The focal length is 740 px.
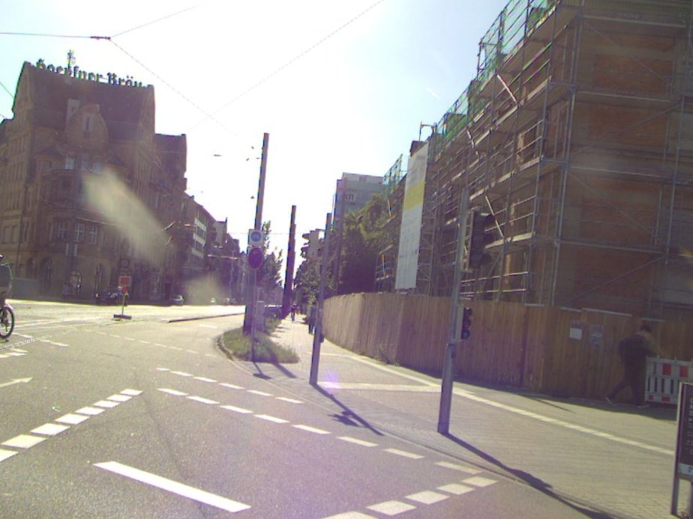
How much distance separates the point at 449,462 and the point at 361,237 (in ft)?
188

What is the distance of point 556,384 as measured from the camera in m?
17.8

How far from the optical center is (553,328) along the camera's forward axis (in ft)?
58.7

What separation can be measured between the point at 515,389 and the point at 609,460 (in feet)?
26.4

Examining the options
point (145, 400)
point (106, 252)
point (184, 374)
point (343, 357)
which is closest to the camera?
point (145, 400)

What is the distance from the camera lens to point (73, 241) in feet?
210

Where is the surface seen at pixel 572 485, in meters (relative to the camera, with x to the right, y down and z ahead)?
(2.47, 2.40, 8.20)

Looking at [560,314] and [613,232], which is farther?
[613,232]

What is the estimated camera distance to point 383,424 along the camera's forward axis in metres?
11.1

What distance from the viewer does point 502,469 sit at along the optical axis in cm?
866

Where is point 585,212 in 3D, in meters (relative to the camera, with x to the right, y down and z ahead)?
(6.84, -1.28, 22.06)

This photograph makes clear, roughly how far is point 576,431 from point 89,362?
28.7 feet

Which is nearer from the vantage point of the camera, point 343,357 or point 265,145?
point 343,357

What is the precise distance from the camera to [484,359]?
1909 centimetres

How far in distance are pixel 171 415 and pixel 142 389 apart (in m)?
2.14

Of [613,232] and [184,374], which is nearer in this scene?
[184,374]

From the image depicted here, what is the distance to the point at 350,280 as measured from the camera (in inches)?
2732

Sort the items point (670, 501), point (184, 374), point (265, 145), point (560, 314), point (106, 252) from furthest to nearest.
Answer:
1. point (106, 252)
2. point (265, 145)
3. point (560, 314)
4. point (184, 374)
5. point (670, 501)

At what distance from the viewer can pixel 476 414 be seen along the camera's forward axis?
12.9 meters

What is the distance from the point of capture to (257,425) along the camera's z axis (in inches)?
367

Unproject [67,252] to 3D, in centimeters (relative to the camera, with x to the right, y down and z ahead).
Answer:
(-2479, -56, 6423)

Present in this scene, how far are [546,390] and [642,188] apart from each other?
303 inches

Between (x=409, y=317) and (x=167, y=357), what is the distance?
7453 millimetres
